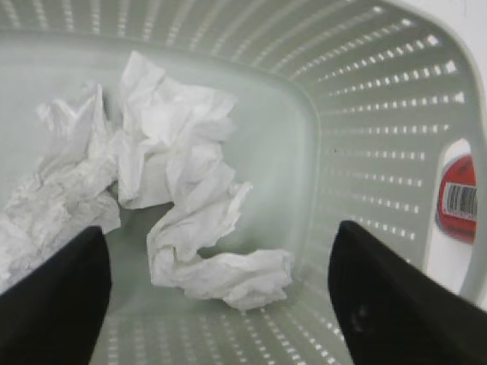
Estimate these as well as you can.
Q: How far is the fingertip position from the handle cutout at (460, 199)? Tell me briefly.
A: 0.167 m in a straight line.
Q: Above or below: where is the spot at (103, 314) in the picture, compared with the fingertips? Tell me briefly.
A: In the picture, the spot at (103, 314) is below the fingertips.
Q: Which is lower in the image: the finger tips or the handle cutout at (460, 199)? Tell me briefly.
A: In the image, the finger tips appear lower than the handle cutout at (460, 199).
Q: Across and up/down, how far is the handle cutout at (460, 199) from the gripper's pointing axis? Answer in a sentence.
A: Shift 0.130 m right and 0.035 m down.
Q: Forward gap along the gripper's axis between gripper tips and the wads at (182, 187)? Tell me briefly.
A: 0.073 m forward.
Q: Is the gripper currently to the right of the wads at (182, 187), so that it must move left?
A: yes
